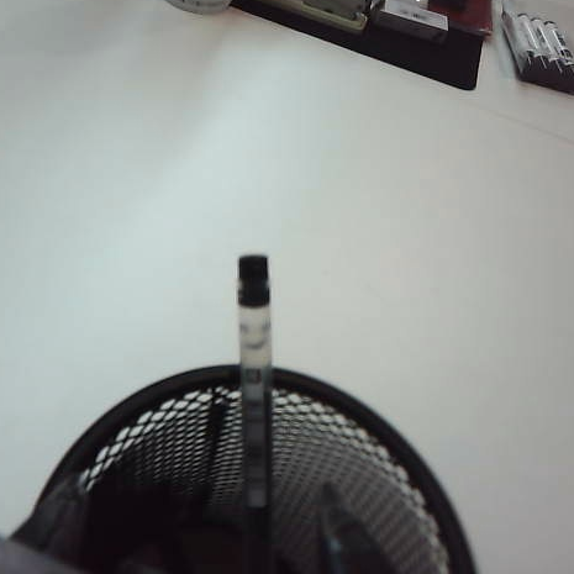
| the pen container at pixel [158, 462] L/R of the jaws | Left |
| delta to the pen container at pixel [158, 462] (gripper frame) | Left by 15 mm, down by 32 mm, forward by 38 mm |
